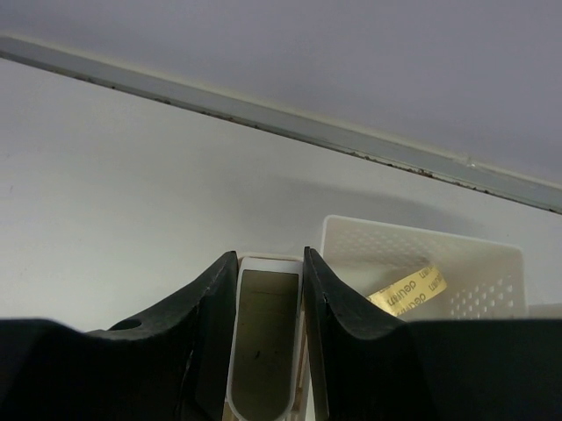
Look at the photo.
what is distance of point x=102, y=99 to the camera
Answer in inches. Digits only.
14
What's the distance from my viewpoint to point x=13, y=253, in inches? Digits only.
11
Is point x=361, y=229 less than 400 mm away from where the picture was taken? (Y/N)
Y
